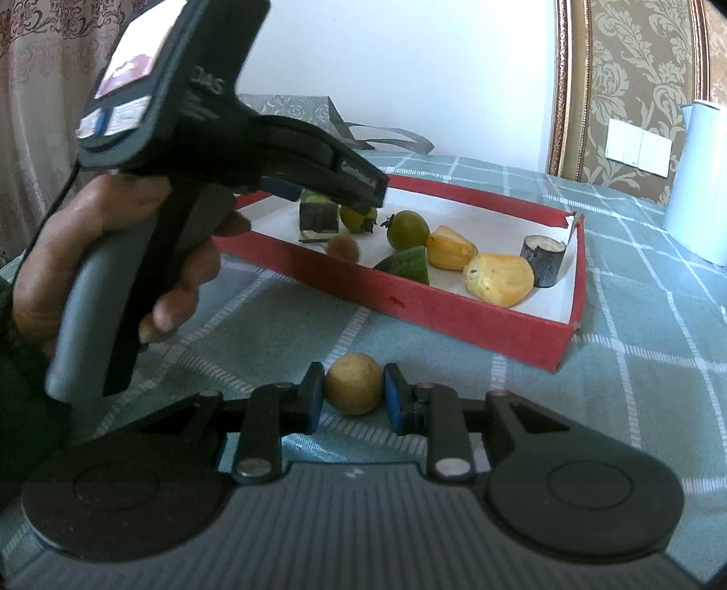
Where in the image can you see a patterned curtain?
(41, 91)

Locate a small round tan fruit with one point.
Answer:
[353,385]

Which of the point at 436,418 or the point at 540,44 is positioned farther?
the point at 540,44

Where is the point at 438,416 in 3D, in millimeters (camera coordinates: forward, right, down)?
(78, 21, 31)

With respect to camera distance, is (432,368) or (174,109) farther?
(432,368)

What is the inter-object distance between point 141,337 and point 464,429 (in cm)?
12.3

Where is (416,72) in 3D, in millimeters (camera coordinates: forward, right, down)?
(666, 146, -505)

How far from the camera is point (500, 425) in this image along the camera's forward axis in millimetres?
72

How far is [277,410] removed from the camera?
0.263 feet

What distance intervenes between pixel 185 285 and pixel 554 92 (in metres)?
0.712

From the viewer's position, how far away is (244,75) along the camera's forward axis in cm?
80.5

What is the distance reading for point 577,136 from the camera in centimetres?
53.1

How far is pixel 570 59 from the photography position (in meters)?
0.447

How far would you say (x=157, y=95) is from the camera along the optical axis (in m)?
0.077

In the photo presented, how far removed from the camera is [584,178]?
0.573m

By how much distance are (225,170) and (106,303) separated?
0.231ft

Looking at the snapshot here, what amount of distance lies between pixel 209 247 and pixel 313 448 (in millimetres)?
105

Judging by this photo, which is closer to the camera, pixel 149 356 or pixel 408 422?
pixel 408 422

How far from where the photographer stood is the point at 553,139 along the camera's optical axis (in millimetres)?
553
